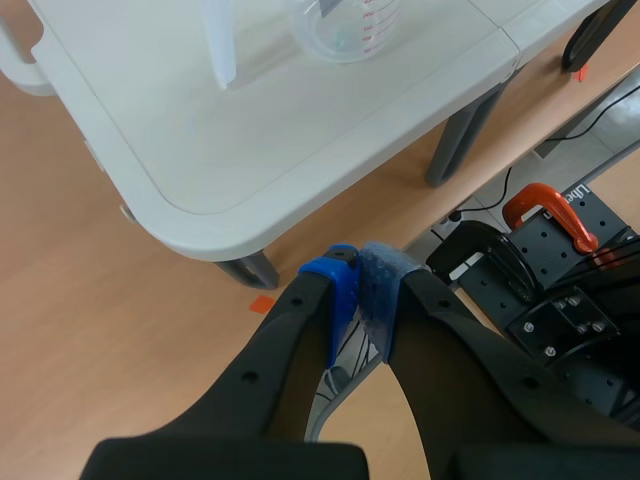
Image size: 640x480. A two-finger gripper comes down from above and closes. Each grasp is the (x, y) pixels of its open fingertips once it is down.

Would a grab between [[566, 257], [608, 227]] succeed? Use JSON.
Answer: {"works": false, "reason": "slips"}

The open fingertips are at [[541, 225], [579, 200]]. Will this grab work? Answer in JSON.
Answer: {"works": true}

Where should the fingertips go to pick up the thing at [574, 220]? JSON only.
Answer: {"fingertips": [[547, 220], [573, 204]]}

